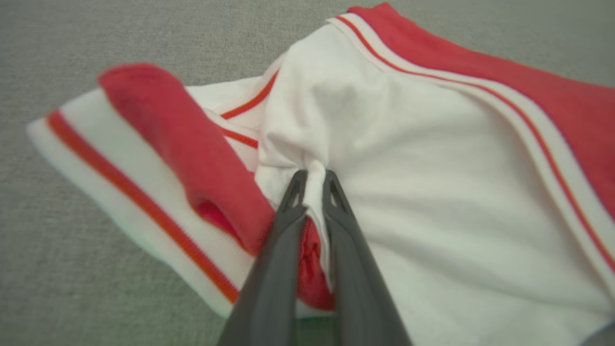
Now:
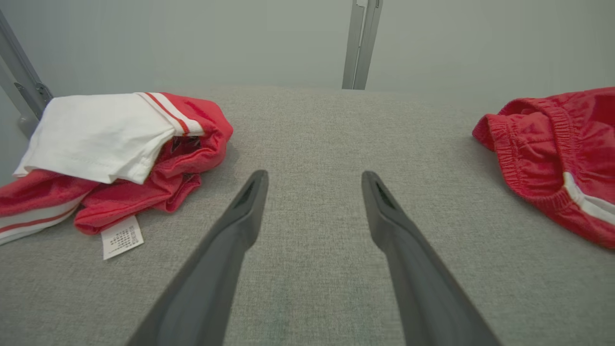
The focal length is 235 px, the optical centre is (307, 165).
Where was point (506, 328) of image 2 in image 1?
out of view
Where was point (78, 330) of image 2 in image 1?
out of view
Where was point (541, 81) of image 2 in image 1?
out of view
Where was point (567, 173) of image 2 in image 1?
out of view
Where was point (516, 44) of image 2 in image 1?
out of view
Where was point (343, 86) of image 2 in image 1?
out of view
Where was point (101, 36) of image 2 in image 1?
out of view
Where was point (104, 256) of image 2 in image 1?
out of view
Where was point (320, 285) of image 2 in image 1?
out of view
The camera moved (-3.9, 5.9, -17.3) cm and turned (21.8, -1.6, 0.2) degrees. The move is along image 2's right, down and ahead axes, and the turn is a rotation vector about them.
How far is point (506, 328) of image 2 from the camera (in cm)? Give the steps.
In image 1: out of view, so can't triangulate
Depth by eye ≈ 14.0 cm
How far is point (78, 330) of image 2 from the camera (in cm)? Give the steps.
In image 1: out of view, so can't triangulate
Depth by eye ≈ 13.0 cm
